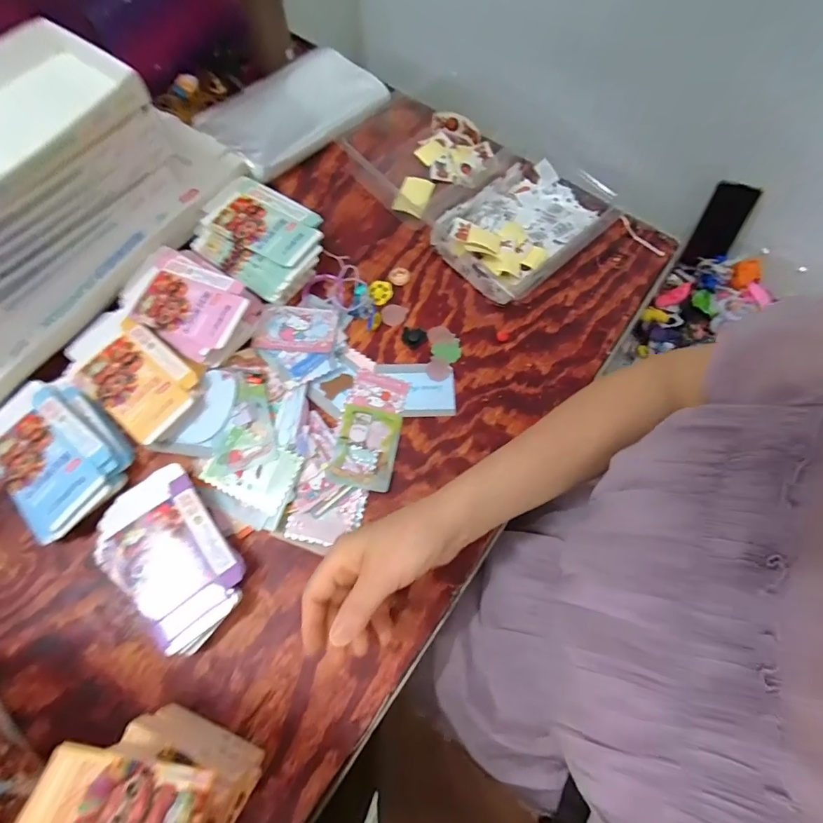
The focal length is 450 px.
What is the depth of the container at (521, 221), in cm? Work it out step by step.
Edges: (468, 282), (581, 189)
Real size: about 18.3 cm
Apparent size = sqrt((581 - 468)^2 + (282 - 189)^2) = 146 px
Distance from the camera = focal length * real size / apparent size = 450 * 18.3 / 146 = 56.4 cm
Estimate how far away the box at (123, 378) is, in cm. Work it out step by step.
Edges: (85, 330), (181, 417)
Real size: about 13.5 cm
Apparent size = sqrt((181 - 85)^2 + (417 - 330)^2) = 130 px
Distance from the camera = focal length * real size / apparent size = 450 * 13.5 / 130 = 46.7 cm
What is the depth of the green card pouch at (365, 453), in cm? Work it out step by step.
Edges: (377, 408), (358, 487)
Real size: about 8.5 cm
Apparent size = sqrt((377 - 358)^2 + (487 - 408)^2) = 81 px
Distance from the camera = focal length * real size / apparent size = 450 * 8.5 / 81 = 47.2 cm
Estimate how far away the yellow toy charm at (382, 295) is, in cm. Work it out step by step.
Edges: (381, 280), (381, 307)
Real size: about 3.2 cm
Apparent size = 307 - 280 = 27 px
Distance from the camera = focal length * real size / apparent size = 450 * 3.2 / 27 = 53.3 cm
